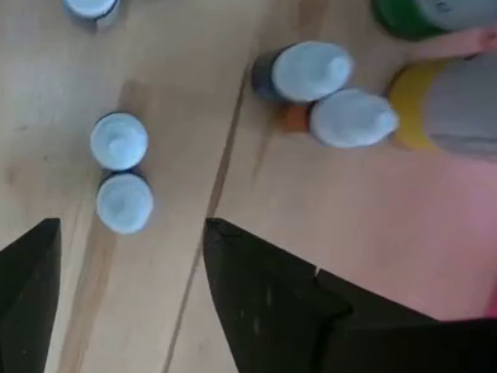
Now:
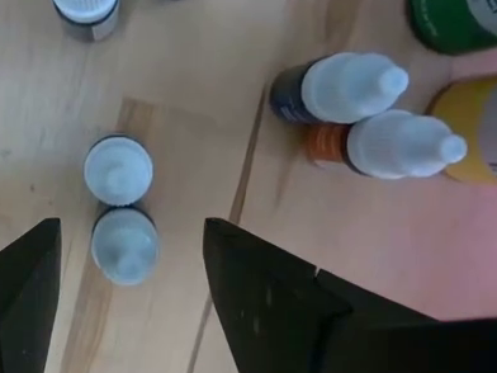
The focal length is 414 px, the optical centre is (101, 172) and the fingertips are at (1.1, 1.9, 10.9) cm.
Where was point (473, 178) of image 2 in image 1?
[421, 147]
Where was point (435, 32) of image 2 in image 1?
[391, 22]
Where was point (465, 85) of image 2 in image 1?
[417, 67]
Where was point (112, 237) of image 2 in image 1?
[113, 197]
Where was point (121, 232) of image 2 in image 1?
[121, 193]
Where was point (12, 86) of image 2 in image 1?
[28, 70]
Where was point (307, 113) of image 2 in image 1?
[276, 93]
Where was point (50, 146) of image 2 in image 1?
[60, 122]
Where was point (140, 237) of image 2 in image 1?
[137, 196]
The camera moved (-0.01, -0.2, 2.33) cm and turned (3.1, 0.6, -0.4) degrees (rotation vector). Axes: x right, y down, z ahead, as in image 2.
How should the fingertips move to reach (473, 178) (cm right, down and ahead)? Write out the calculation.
Same point in image 1: (421, 147)
Lens distortion: small
With the camera's turn undone = (421, 147) rotated by (-3.1, -0.6, 0.4) degrees = (414, 172)
Parallax in x = 414 - 473 = -59 px
Pixels from centre = 414 - 101 = 313 px
Depth = (focal length * move right - pixels from centre * move ahead) / parallax = (414 * (-0.01) - 313 * 2.33) / (-59) = (-4.14 - 729.29) / (-59) = -733.43 / (-59) = 12.4 cm
Right of the camera ≈ 11.3 cm
Down from the camera ≈ 0.2 cm
From the fingertips = (right, down, depth) - fingertips = (11.3, 0.2, 12.4) - (1.1, 1.9, 10.9) = (10.2, -1.7, 1.5) cm
Would the fingertips close on that exact spot? no
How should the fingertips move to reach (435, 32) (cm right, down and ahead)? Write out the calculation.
Same point in image 1: (391, 22)
Lens distortion: small
With the camera's turn undone = (391, 22) rotated by (-3.1, -0.6, 0.4) degrees = (381, 50)
Parallax in x = 381 - 435 = -54 px
Pixels from centre = 381 - 101 = 280 px
Depth = (focal length * move right - pixels from centre * move ahead) / parallax = (414 * (-0.01) - 280 * 2.33) / (-54) = (-4.14 - 652.4) / (-54) = -656.54 / (-54) = 12.2 cm
Right of the camera ≈ 10.0 cm
Down from the camera ≈ -4.2 cm
From the fingertips = (right, down, depth) - fingertips = (10.0, -4.2, 12.2) - (1.1, 1.9, 10.9) = (8.9, -6.1, 1.3) cm
Would the fingertips close on that exact spot? no
